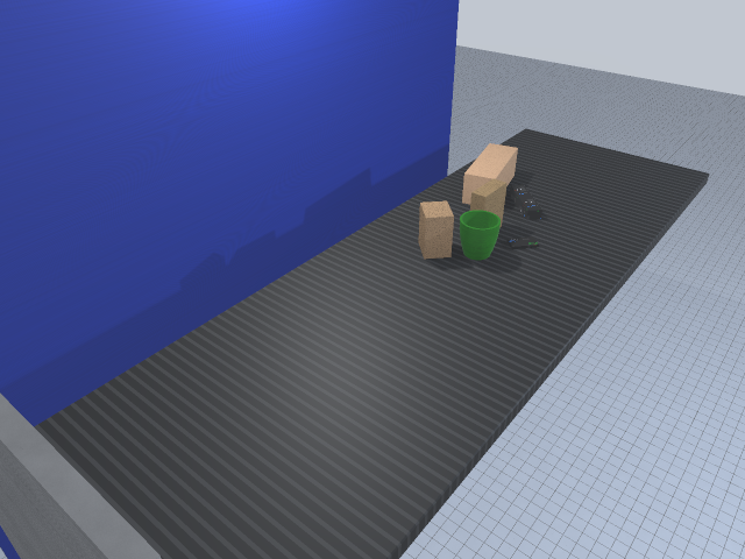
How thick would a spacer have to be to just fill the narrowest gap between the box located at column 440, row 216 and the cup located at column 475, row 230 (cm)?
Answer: 1.6cm
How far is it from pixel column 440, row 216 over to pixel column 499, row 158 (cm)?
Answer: 35.0cm
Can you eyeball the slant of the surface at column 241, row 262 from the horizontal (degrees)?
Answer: 90 deg
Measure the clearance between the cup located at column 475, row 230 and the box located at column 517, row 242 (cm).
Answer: 4.3cm
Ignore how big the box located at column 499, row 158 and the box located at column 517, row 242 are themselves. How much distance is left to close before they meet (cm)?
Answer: 14.2cm
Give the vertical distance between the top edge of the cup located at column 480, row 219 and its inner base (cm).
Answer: 7.2cm
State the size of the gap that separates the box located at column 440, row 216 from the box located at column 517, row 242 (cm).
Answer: 12.6cm
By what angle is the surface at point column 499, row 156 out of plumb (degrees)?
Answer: 90 deg
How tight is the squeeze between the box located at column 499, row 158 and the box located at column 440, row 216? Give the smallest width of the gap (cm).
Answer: 17.6cm
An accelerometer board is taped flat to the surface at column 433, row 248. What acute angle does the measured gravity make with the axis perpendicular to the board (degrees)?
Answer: 90 deg
